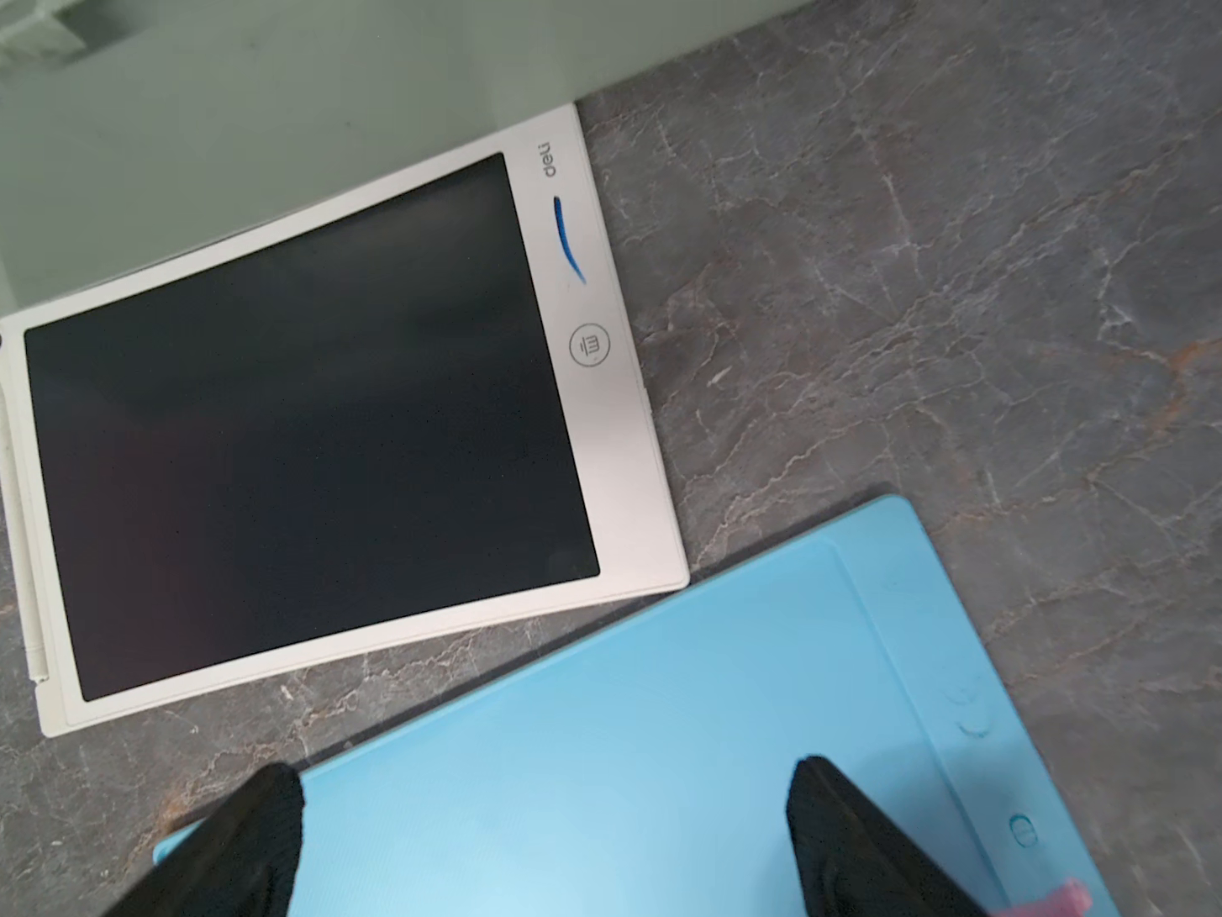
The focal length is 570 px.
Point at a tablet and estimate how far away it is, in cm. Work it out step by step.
Position in the image: (308, 427)
Opposite edges: (265, 223), (366, 652)
Span in the image = sqrt((366 - 265)^2 + (652 - 223)^2) = 441 px
True span: about 15.4 cm
Distance = focal length * true span / span in the image = 570 * 15.4 / 441 = 19.9 cm
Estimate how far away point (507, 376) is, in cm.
19.5
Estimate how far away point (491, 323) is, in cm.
19.7
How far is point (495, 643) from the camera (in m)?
0.19
